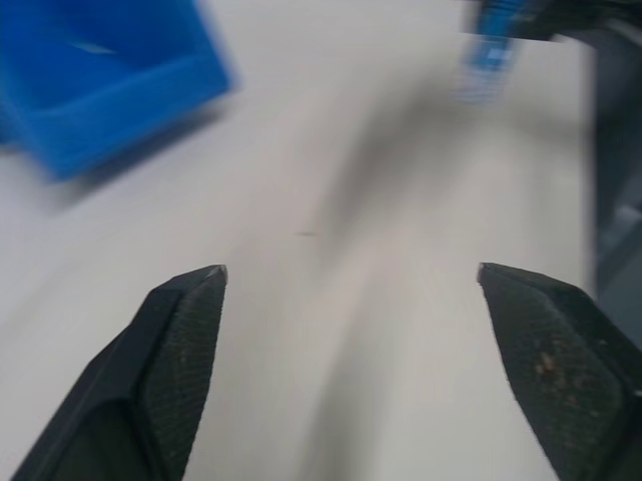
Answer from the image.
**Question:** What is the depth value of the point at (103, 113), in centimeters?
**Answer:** Roughly 19 centimeters.

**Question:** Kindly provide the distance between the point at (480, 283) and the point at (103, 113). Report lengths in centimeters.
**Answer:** Close to 18 centimeters.

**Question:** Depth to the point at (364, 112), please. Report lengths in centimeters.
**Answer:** Around 30 centimeters.

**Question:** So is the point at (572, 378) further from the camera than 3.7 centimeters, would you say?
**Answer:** yes

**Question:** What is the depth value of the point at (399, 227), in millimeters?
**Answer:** That's 236 millimeters.

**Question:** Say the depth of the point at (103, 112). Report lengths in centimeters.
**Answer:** About 19 centimeters.

